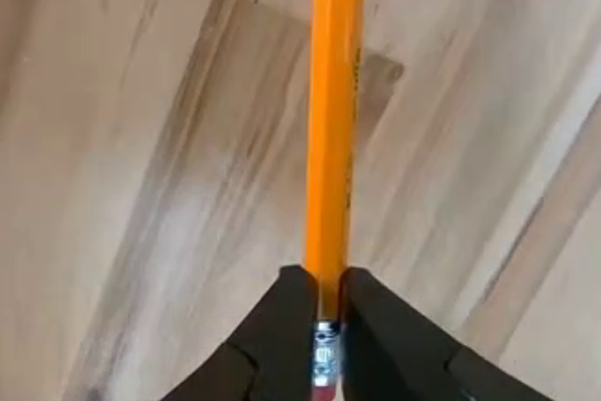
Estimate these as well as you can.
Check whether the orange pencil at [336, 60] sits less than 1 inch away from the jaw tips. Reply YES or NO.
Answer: NO
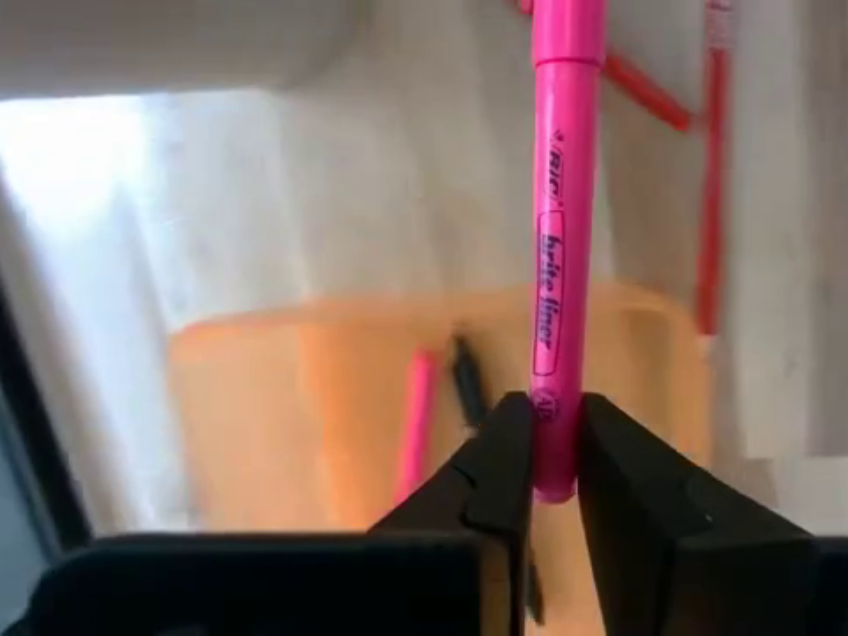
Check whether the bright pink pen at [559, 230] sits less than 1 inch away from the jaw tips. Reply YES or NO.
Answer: NO
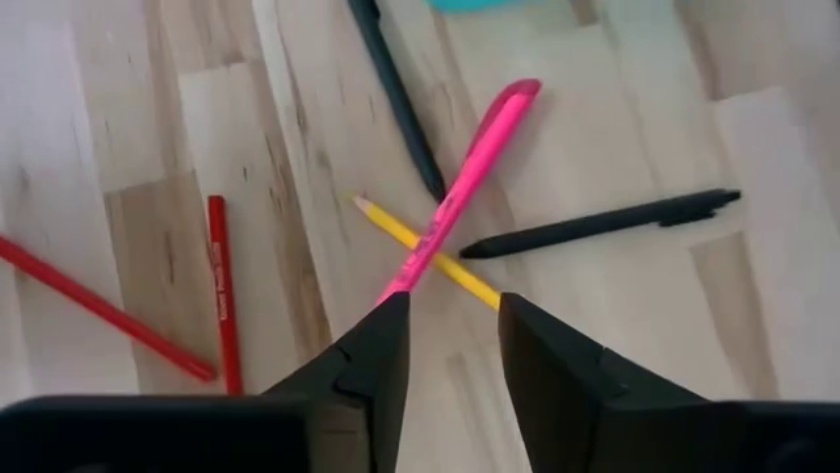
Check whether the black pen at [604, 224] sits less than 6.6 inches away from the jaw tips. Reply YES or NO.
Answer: YES
